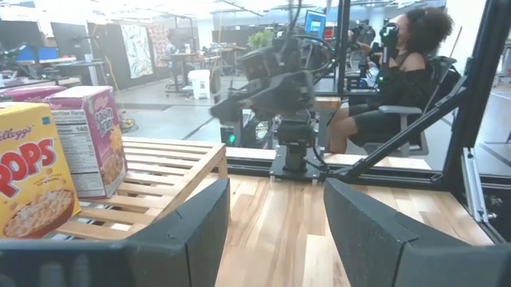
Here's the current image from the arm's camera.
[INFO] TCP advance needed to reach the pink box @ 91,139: 16.4 cm.
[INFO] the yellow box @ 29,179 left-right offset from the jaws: Left by 21.7 cm.
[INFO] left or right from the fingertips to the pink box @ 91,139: Left.
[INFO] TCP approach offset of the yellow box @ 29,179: 10.9 cm.
